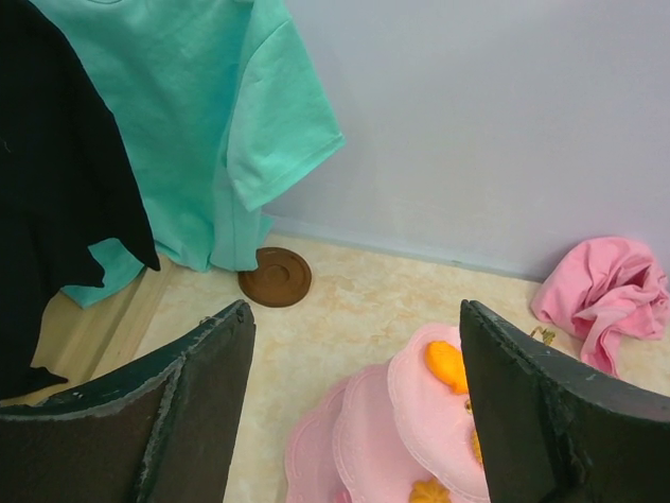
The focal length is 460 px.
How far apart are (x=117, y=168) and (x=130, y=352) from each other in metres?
0.249

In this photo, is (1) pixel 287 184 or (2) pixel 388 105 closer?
(1) pixel 287 184

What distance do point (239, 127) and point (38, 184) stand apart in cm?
17.6

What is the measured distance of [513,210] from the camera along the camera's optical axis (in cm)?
74.7

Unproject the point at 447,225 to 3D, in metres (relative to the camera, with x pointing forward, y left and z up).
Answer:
(0.778, -0.194, 0.044)

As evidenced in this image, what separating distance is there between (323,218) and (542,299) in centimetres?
38.8

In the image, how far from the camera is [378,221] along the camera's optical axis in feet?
2.573

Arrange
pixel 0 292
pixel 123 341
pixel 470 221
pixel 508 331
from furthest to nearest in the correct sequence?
pixel 470 221
pixel 123 341
pixel 0 292
pixel 508 331

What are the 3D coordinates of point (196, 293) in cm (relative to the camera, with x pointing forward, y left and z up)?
(65.4, 19.4, -5.9)

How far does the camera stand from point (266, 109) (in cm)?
41.8

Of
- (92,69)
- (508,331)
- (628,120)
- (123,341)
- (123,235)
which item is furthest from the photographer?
(628,120)

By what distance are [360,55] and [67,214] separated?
395mm

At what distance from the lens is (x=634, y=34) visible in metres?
0.549

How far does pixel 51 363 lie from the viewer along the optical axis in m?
0.540

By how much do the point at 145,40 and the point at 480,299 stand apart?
1.944 feet

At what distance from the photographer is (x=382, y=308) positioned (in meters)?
0.696

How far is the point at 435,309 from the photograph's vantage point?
714 millimetres

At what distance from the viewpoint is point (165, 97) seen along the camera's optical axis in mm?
480

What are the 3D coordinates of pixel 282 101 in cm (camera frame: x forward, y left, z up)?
(41.9, 4.7, 13.6)

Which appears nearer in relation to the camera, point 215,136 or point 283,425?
point 215,136

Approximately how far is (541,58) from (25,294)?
2.102ft

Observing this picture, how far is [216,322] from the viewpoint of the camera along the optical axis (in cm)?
12.2

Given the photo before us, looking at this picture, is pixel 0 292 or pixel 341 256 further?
pixel 341 256
